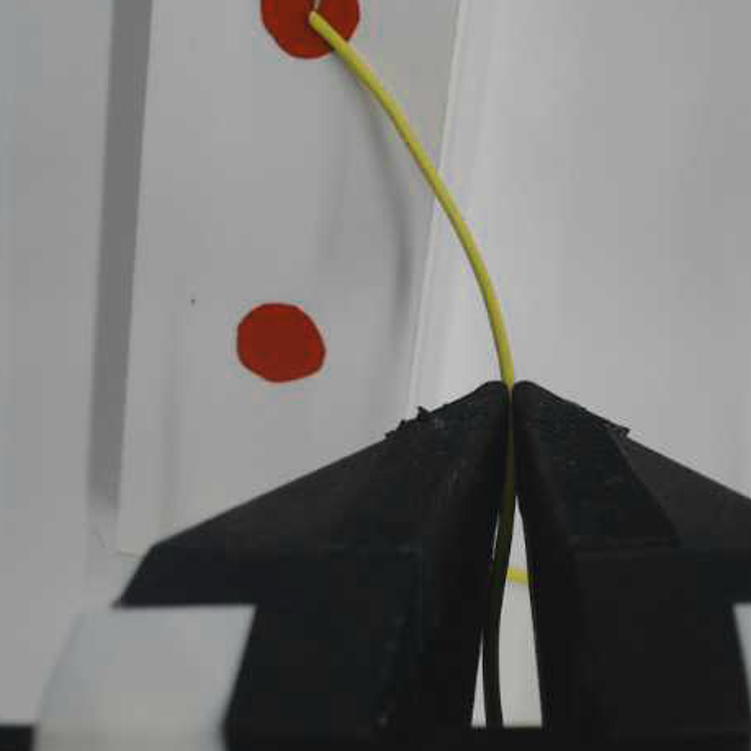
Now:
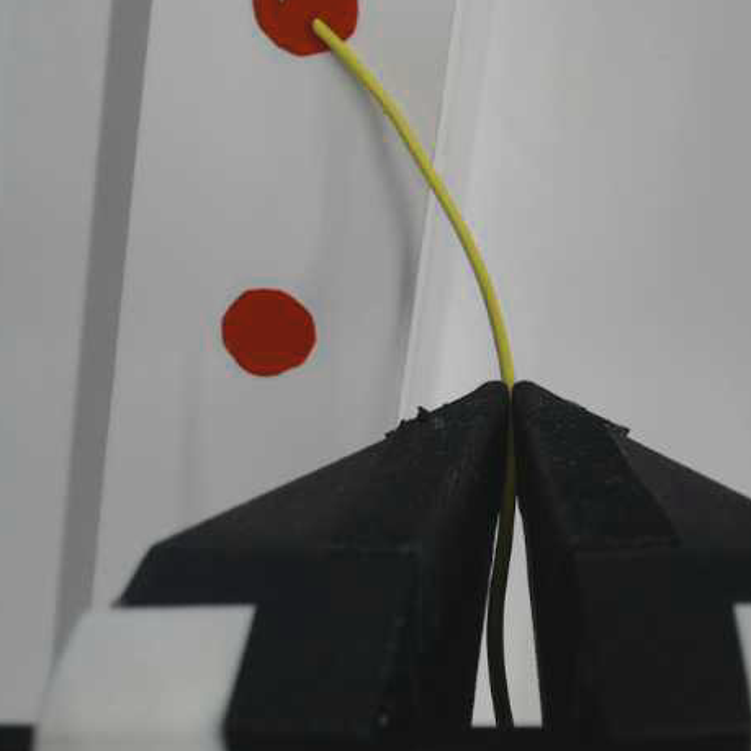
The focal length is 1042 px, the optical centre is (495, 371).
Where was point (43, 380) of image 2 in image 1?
[75, 85]
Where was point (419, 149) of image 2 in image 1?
moved
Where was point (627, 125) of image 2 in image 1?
out of view
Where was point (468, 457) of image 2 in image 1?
on the gripper
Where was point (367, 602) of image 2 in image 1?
on the gripper
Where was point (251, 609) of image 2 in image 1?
on the gripper
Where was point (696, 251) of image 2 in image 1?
out of view
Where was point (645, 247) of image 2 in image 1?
out of view
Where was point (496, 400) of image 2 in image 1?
on the gripper
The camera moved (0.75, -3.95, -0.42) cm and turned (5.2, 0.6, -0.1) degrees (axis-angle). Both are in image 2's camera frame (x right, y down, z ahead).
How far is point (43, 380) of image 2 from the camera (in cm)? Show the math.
Same point in image 1: (75, 85)
Lens distortion: small
Corrected for the turn = (75, 85) rotated by (-5.2, -0.6, 0.1) degrees = (71, 183)
Parallax in y = 183 - 380 = -197 px
Pixels from centre = 183 - 371 = -188 px
Depth = (focal length * move down - pixels from centre * move ahead) / parallax = (1042 * (-3.95) - (-188) * (-0.42)) / (-197) = (-4115.9 - 78.96) / (-197) = -4194.86 / (-197) = 21.3 cm
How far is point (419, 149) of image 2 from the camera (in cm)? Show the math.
Same point in image 1: it moved, so can't triangulate
Estimated depth ≈ 18.0 cm
